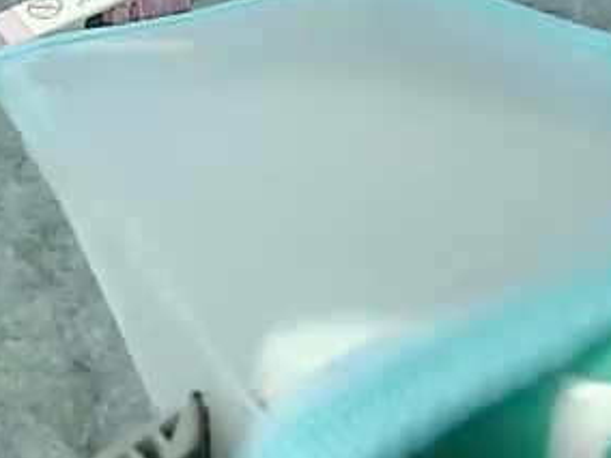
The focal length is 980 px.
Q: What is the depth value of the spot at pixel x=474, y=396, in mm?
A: about 97 mm
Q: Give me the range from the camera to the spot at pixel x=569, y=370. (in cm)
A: about 10.0 cm
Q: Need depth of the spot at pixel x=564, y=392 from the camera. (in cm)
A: about 9.8 cm
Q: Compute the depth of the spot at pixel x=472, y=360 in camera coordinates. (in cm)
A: about 9.9 cm
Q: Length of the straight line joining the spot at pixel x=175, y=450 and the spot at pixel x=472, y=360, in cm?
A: about 3.7 cm
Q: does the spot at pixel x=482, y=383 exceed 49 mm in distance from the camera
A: yes
